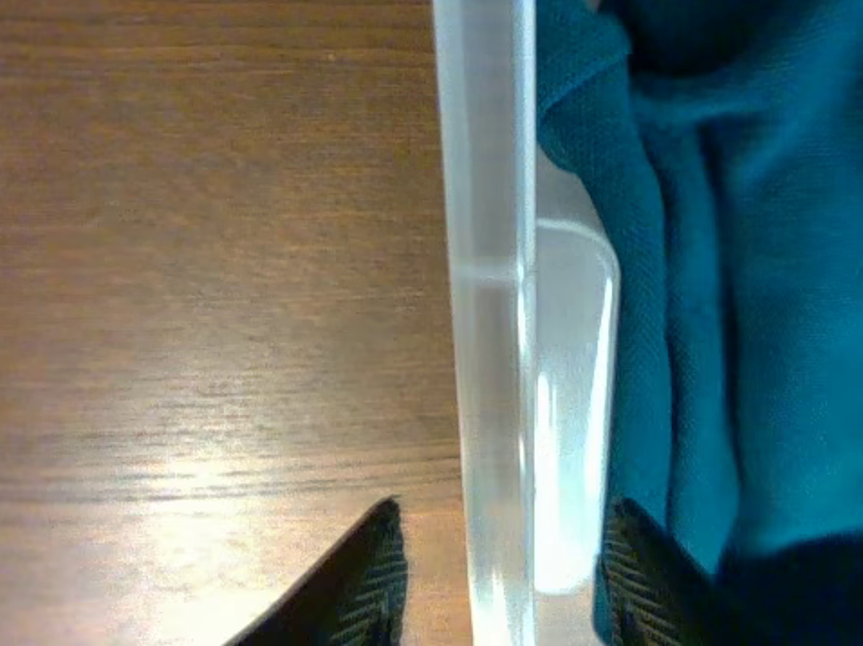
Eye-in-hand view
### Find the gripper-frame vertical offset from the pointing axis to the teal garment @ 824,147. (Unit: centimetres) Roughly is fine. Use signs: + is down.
-4

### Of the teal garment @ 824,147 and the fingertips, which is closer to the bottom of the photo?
The fingertips.

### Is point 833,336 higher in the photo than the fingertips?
Yes.

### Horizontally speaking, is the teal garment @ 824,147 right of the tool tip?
Yes.

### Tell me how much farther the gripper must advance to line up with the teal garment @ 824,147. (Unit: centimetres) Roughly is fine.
12

